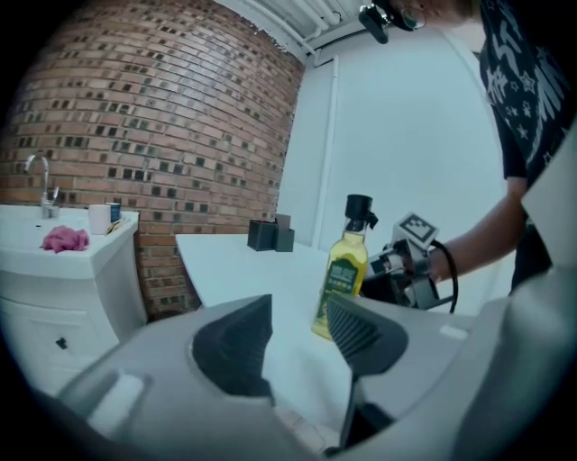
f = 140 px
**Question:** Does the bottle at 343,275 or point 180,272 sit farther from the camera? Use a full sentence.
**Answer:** Looking at the bottle at 343,275 and point 180,272, the one further back is point 180,272.

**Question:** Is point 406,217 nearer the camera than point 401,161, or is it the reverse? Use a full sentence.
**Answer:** Between point 406,217 and point 401,161, the one that comes first in depth is point 406,217.

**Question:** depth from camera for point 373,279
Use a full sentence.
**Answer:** The depth of point 373,279 is 0.199 metres.

